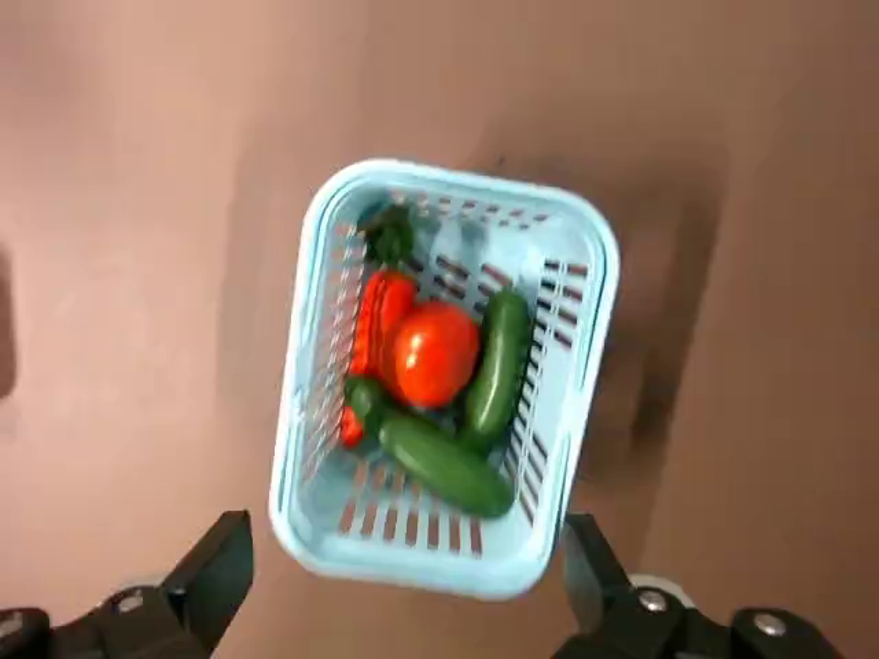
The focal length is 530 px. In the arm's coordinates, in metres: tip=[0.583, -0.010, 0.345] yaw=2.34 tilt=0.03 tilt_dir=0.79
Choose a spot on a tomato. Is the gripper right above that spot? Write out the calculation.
Tomato: at (436, 353)
Going straight down, the gripper lands at: (431, 350)
Offset right in the picture ~ 0.004 m
Offset up in the picture ~ -0.002 m
Picture right, in the arm's axes = (cos(yaw), sin(yaw)) = (cos(2.34), sin(2.34)) = (-0.696, 0.718)
Picture up, in the arm's axes = (-sin(yaw), cos(yaw)) = (-0.718, -0.696)
Move = offset right * picture right + offset up * picture up = 0.004 * (-0.696, 0.718) + (-0.002) * (-0.718, -0.696) = (-0.001, 0.004) m
Target = tip + move = (0.583, -0.010) + (-0.001, 0.004) = (0.582, -0.006) m
Length of the move = sqrt((-0.001)**2 + 0.004**2) = 0.004 m
Lined up (within 0.02 m)? 0.004 < 0.02, so yes
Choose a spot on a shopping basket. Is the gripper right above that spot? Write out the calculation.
Shopping basket: at (320, 295)
Going straight down, the gripper lands at: (431, 350)
Offset right in the picture ~ -0.070 m
Offset up in the picture ~ 0.050 m
Picture right, in the arm's axes = (cos(yaw), sin(yaw)) = (cos(2.34), sin(2.34)) = (-0.696, 0.718)
Picture up, in the arm's axes = (-sin(yaw), cos(yaw)) = (-0.718, -0.696)
Move = offset right * picture right + offset up * picture up = -0.070 * (-0.696, 0.718) + 0.050 * (-0.718, -0.696) = (0.013, -0.085) m
Target = tip + move = (0.583, -0.010) + (0.013, -0.085) = (0.596, -0.095) m
Length of the move = sqrt(0.013**2 + (-0.085)**2) = 0.086 m
Lined up (within 0.02 m)? 0.086 >= 0.02, so no
